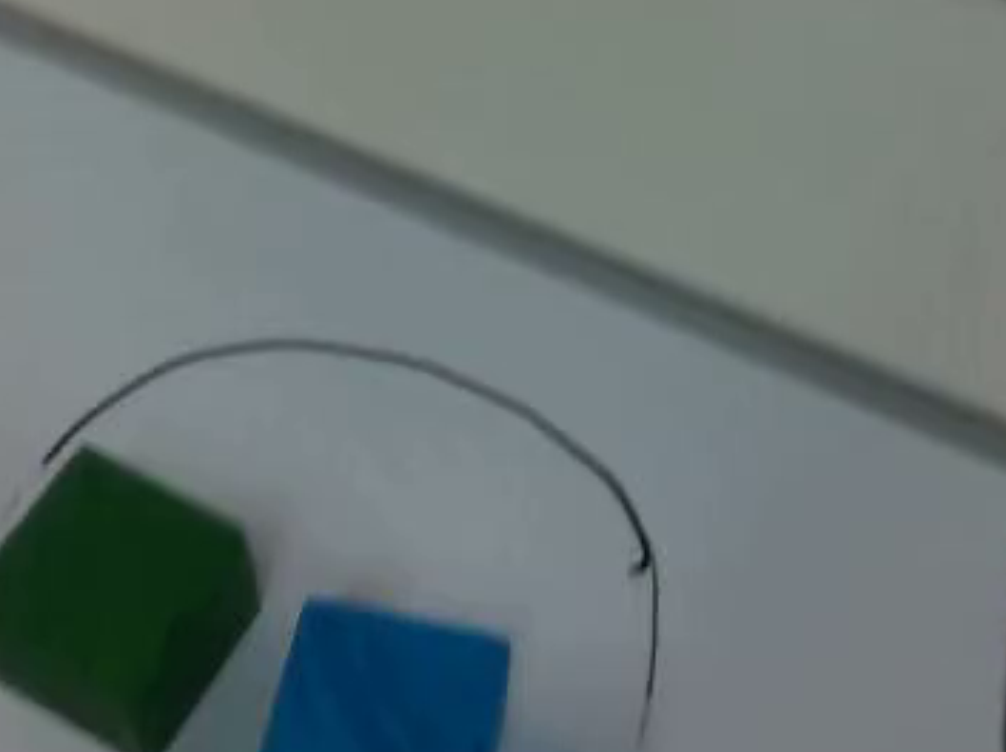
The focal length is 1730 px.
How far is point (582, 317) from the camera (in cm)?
51.8
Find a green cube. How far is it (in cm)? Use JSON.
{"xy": [106, 602], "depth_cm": 40.7}
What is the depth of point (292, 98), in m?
0.572
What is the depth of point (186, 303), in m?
0.517
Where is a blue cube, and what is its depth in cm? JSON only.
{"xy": [386, 705], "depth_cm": 38.9}
